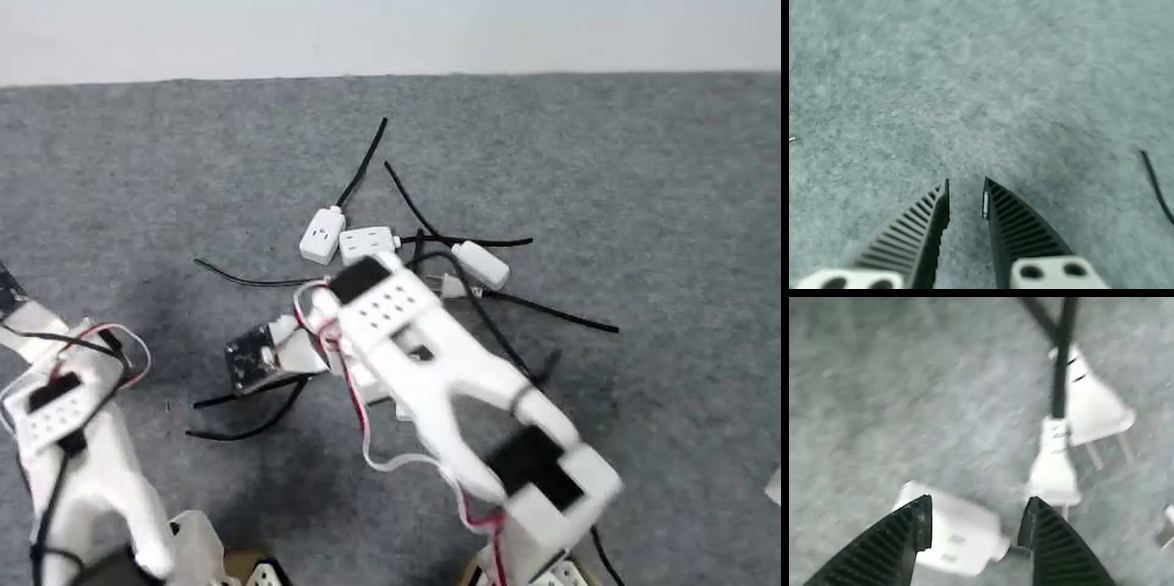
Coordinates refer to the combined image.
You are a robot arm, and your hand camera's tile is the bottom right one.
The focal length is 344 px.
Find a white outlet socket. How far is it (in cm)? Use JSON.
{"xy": [952, 539], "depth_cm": 16.9}
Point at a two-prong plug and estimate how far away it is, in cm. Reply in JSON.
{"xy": [1093, 405], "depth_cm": 13.6}
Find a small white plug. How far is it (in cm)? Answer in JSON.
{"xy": [1055, 476], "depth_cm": 16.5}
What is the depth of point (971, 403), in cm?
15.0
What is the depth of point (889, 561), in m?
0.092
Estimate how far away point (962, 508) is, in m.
0.172
